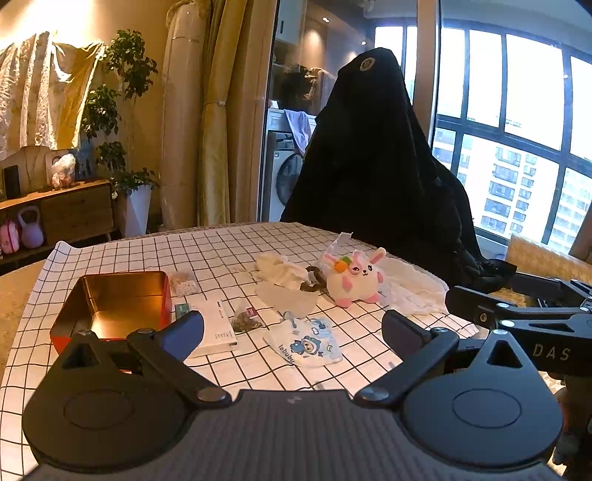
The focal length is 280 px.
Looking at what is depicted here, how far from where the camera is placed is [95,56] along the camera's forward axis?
1158 millimetres

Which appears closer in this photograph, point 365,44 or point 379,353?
point 379,353

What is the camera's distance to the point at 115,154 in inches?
60.59

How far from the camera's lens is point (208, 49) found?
1440 millimetres

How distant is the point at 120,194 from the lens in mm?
1530

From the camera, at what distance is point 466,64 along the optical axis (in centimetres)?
183.4

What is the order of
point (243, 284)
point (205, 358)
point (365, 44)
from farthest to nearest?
point (365, 44)
point (243, 284)
point (205, 358)

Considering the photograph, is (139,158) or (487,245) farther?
(487,245)

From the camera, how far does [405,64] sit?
2259 mm

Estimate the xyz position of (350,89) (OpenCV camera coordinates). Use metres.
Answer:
(0.211, -0.599, 0.918)

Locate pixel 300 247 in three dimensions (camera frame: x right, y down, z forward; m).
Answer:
(0.017, 0.000, 0.771)

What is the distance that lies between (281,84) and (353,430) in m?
2.679

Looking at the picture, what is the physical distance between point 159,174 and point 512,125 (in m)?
3.019

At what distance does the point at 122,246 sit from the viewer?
664mm

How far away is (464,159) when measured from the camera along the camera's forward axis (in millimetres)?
2193

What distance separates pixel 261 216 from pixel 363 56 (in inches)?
53.97

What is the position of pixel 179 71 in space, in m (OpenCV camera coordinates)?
(-0.768, -1.168, 1.465)

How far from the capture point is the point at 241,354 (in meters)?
0.385

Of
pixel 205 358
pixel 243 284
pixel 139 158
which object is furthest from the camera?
pixel 139 158

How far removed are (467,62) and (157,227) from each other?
3156 mm

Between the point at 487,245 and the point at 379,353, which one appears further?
the point at 487,245

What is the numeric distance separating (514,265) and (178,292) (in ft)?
3.140

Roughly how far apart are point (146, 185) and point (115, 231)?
40.9 cm
